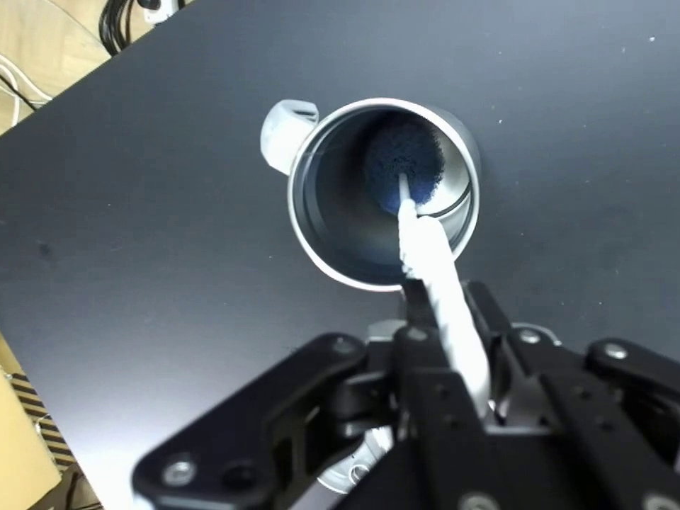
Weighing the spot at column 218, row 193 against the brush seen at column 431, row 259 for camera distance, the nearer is the brush seen at column 431, row 259.
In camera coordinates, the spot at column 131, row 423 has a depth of 582 mm.
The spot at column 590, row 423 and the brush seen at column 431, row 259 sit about 88 mm from each other.
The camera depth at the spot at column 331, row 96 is 449 mm.
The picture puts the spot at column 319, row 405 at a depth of 107 mm.
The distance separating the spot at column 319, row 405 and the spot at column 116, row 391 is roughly 542 mm.
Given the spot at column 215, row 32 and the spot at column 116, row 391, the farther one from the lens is the spot at column 116, row 391.
